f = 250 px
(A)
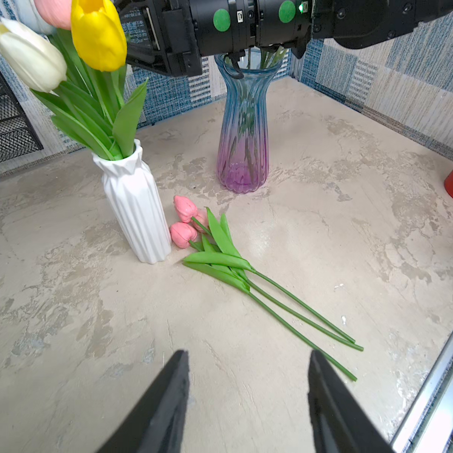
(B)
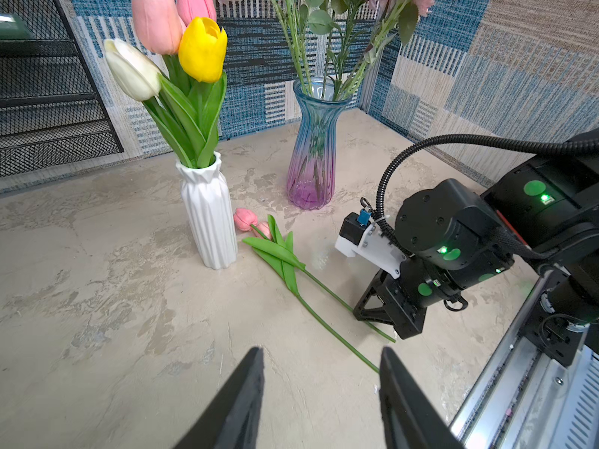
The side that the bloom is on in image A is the left.
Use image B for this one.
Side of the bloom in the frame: left.
